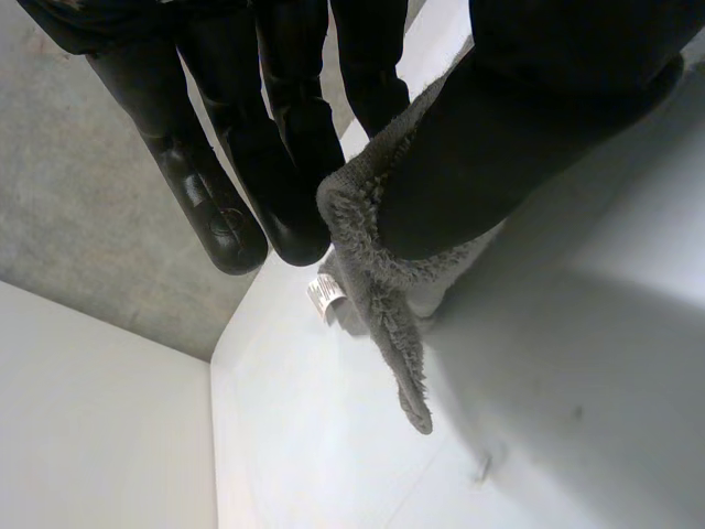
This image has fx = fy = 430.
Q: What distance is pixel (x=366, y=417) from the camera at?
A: 12.1 inches.
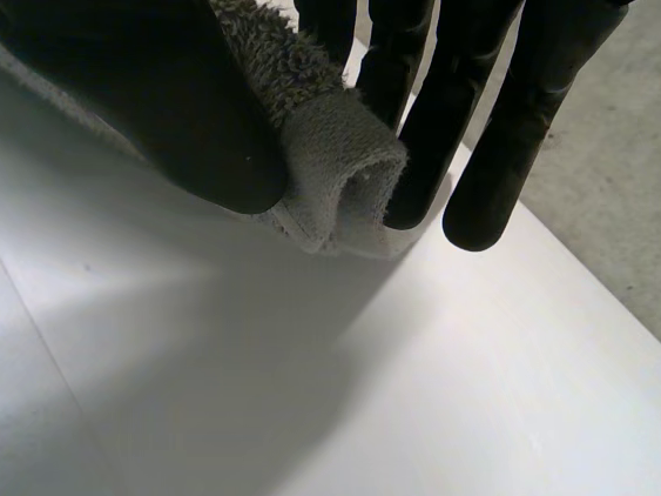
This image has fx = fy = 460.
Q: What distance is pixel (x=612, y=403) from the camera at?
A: 15.1 inches.
